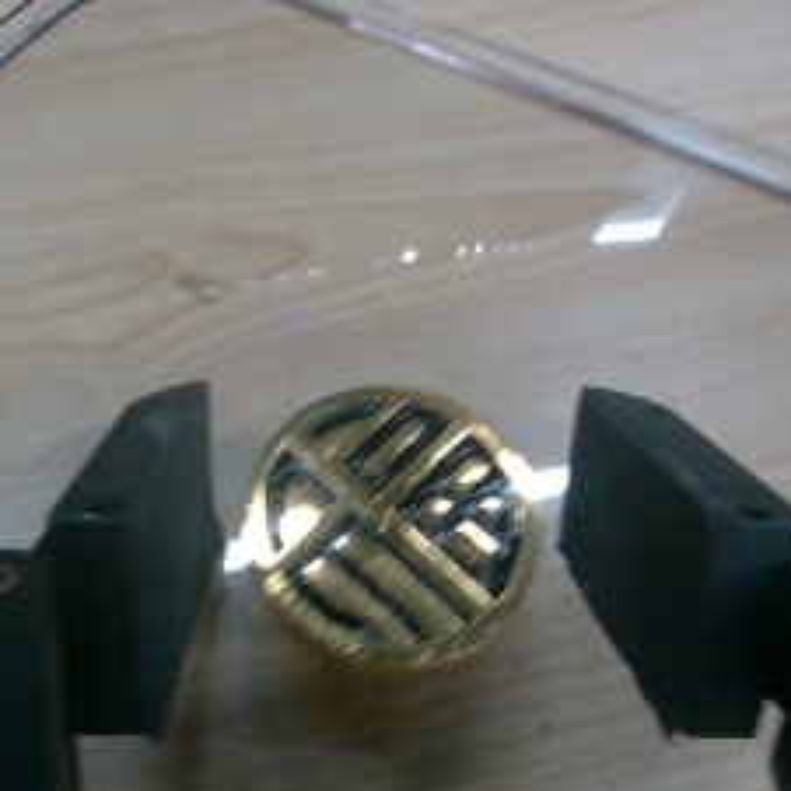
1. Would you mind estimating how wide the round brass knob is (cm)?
About 3.1 cm.
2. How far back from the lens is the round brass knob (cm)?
About 8.3 cm.
